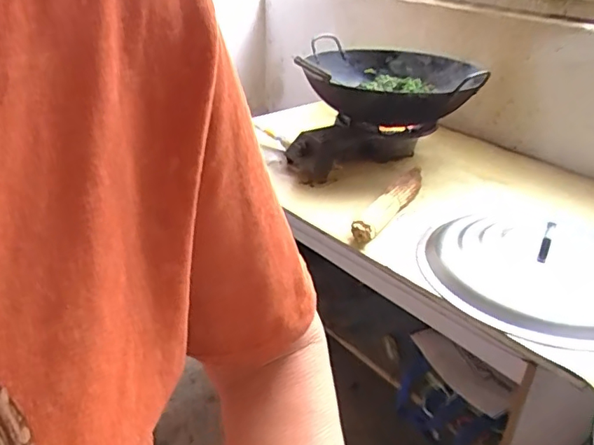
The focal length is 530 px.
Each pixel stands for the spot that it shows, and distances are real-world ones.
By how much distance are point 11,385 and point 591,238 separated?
1050mm

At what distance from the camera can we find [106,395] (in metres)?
0.237

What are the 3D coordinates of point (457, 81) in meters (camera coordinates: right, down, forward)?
(0.353, -0.310, 1.175)

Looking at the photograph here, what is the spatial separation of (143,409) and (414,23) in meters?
1.624

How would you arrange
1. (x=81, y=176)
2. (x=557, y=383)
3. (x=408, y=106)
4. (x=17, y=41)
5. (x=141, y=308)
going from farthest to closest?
1. (x=408, y=106)
2. (x=557, y=383)
3. (x=141, y=308)
4. (x=81, y=176)
5. (x=17, y=41)

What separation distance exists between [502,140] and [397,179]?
1.763 ft

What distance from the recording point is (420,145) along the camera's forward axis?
1423mm

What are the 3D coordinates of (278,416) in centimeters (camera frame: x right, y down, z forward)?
(-1.2, 12.6, 34.7)

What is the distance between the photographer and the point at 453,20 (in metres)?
1.593

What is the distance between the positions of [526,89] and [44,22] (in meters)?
1.475

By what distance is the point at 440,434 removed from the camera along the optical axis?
103.7 centimetres

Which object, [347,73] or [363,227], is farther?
[347,73]

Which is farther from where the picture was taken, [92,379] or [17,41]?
[92,379]

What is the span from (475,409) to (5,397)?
97.1 cm

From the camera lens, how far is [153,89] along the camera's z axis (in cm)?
23.4

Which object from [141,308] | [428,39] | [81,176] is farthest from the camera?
[428,39]

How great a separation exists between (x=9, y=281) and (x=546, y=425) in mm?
982

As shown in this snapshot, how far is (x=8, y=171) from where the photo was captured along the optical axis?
0.628 ft

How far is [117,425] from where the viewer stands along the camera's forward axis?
246 mm

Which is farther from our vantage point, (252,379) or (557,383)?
(557,383)

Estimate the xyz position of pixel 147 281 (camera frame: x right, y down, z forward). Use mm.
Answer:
(-71, 28, 255)

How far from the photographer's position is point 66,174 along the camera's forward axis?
206 mm

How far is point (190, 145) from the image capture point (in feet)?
0.822
